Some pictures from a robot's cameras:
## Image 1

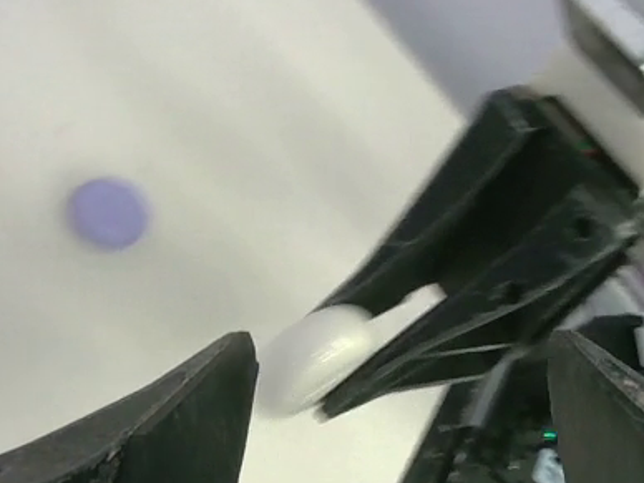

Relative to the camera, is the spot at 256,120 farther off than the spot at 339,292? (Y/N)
Y

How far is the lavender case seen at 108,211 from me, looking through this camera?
Roughly 45.0 cm

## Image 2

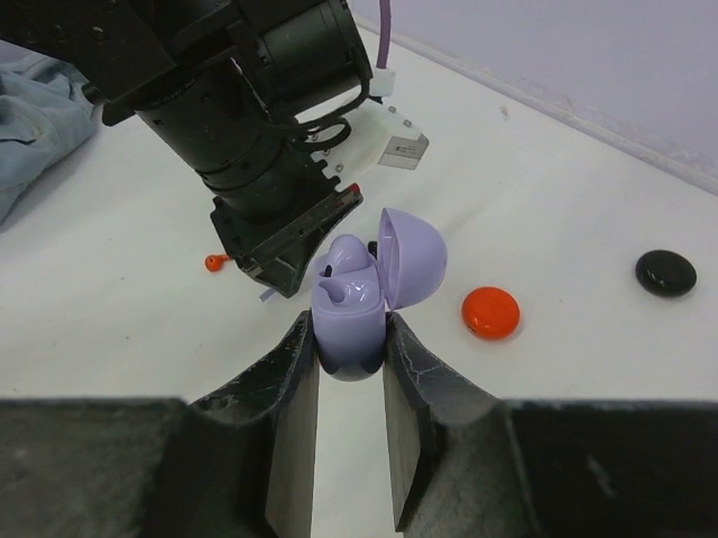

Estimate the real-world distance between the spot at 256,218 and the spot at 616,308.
Roughly 32.6 cm

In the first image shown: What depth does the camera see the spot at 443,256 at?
Roughly 25.4 cm

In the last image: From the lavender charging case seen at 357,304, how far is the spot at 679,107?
Roughly 52.2 cm

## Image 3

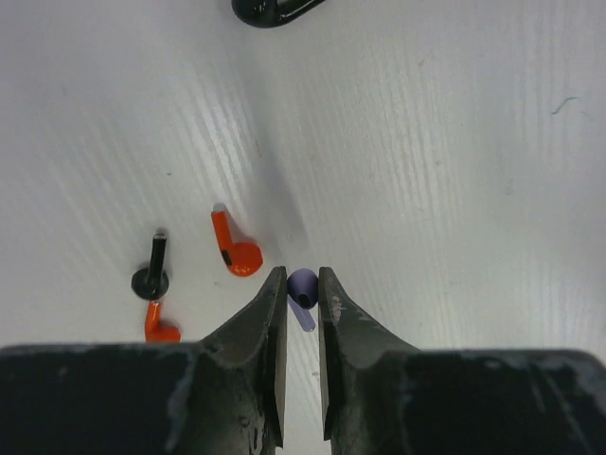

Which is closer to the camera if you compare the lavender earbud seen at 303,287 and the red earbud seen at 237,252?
The lavender earbud

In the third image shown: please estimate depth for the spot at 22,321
Roughly 18.4 cm

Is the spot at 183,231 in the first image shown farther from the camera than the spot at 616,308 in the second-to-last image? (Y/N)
Y

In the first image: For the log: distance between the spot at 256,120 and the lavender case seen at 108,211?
Roughly 17.3 cm

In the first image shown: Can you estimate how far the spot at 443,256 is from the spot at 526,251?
Roughly 4.8 cm

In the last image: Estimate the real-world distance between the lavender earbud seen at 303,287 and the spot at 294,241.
Roughly 3.4 cm

